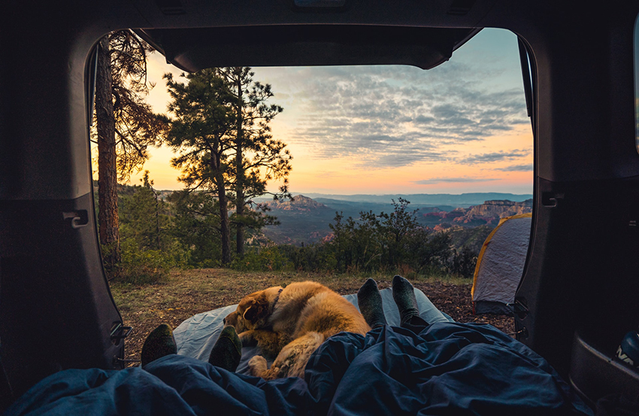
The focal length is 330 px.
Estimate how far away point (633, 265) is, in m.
0.815
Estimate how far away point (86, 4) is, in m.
0.812
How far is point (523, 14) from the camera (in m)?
0.829
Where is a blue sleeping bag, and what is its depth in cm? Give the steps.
Position in the image: (331, 381)
Edges: (10, 408), (552, 371)
Apparent size = sqrt((552 - 10)**2 + (408 - 371)**2) = 543 px
Physical size ~ 115.0 cm
Depth = focal length * physical size / apparent size = 330 * 115.0 / 543 = 69.9 cm
